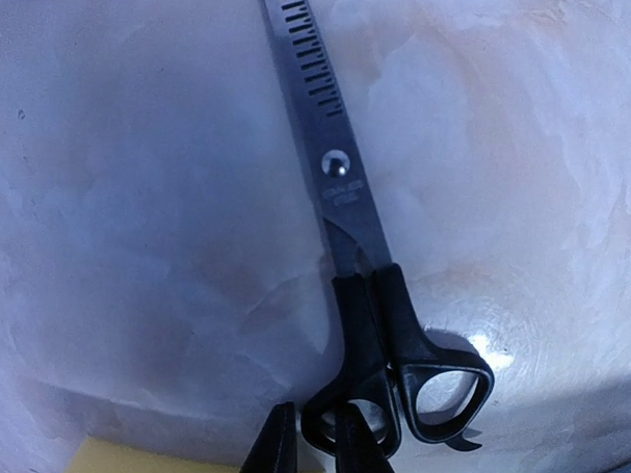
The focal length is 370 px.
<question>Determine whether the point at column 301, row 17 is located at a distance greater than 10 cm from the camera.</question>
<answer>No.</answer>
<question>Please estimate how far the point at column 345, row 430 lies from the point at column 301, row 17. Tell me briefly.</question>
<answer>Looks like 9 cm.</answer>
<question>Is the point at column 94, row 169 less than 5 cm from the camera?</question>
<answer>No.</answer>
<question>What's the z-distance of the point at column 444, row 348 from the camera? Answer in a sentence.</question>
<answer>The point at column 444, row 348 sits about 9 cm away.</answer>
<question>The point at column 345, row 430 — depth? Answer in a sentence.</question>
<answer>The point at column 345, row 430 sits about 8 cm away.</answer>
